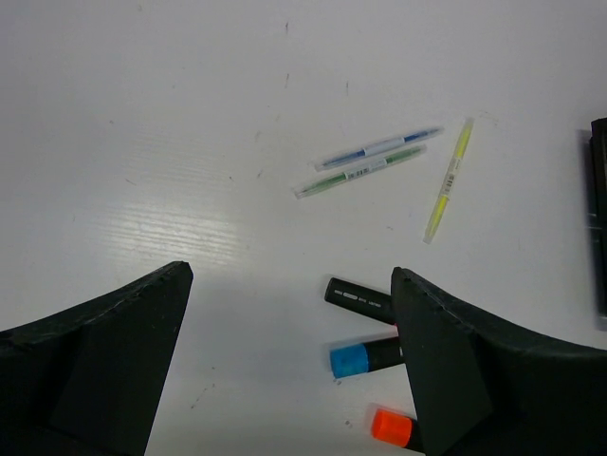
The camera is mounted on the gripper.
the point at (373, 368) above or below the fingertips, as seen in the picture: below
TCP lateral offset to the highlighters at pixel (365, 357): 0.064 m right
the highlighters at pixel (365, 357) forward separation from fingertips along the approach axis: 0.049 m
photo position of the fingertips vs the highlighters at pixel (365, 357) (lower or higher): higher
